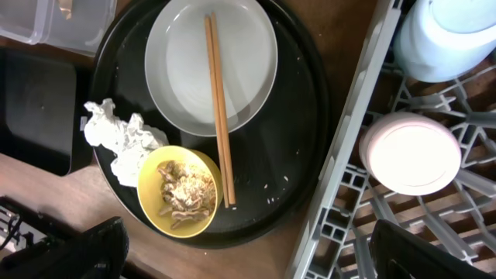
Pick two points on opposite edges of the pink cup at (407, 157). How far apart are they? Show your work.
Real size ≈ 5.8 cm
Edge pixels: (391, 190), (427, 118)
Size in the image = √((427 - 391)² + (190 - 118)²) = 80 px
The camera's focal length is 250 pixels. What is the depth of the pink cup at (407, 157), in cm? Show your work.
Depth = focal length × real size / size in the image = 250 × 5.8 / 80 = 18.1 cm
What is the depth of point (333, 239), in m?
0.291
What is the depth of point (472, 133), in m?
0.238
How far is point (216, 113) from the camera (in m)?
0.313
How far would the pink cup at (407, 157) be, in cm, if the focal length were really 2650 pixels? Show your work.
Depth = focal length × real size / size in the image = 2650 × 5.8 / 80 = 192.1 cm
